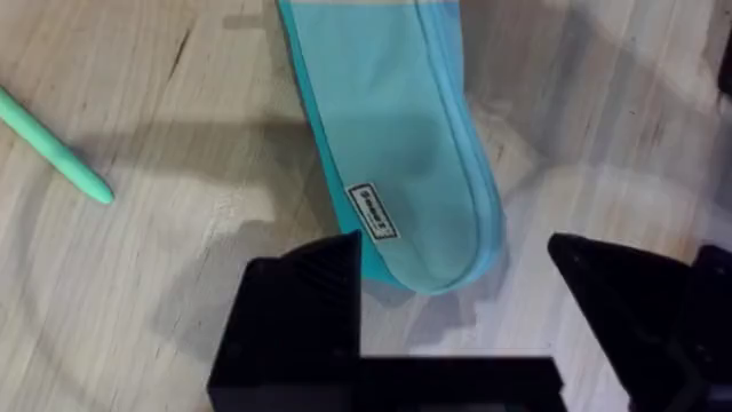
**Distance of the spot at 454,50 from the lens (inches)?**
7.9 in

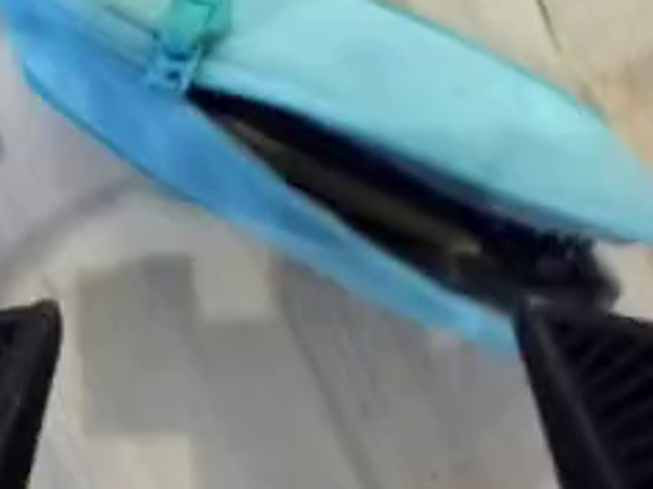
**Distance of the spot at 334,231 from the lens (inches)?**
11.5 in

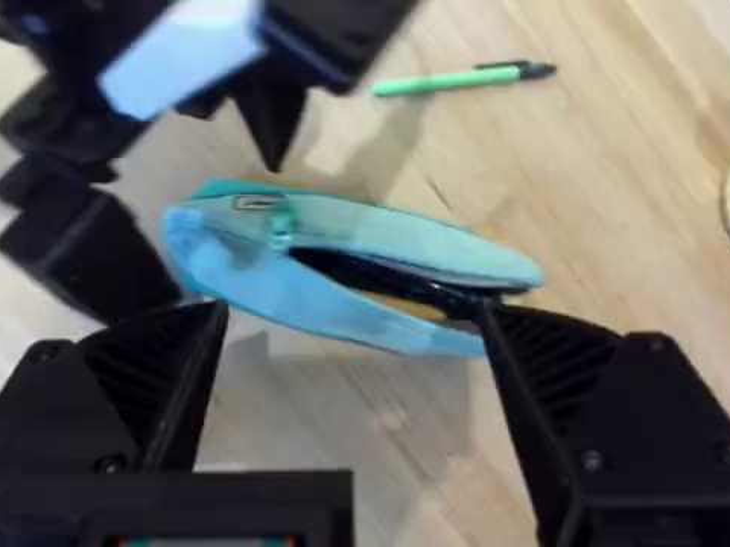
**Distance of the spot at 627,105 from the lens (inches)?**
17.6 in

